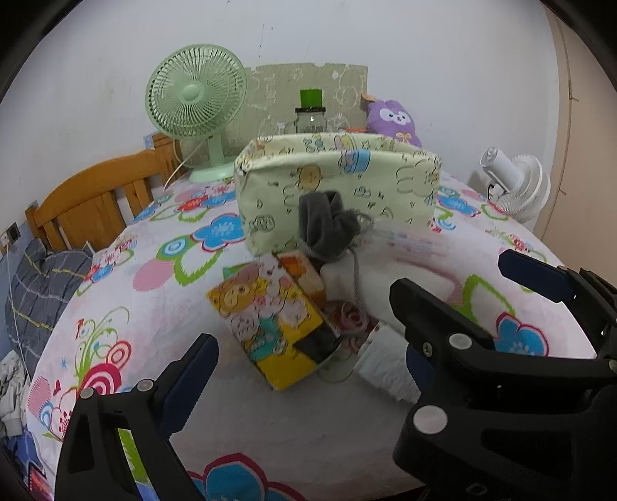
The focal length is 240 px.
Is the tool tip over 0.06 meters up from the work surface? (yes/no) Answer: No.
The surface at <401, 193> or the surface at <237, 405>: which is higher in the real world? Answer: The surface at <401, 193> is higher.
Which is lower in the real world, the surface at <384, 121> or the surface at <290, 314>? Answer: The surface at <290, 314> is lower.
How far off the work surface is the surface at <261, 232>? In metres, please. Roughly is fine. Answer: It's 0.03 meters up.
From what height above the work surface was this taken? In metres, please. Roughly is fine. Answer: It's 0.14 meters up.
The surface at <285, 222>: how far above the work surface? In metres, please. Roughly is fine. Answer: It's 0.04 meters up.
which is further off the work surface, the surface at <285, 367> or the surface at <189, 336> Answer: The surface at <285, 367> is higher.
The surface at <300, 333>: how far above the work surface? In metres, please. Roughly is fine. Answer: Its height is 0.03 meters.
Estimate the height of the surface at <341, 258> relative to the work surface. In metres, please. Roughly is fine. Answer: Its height is 0.03 meters.
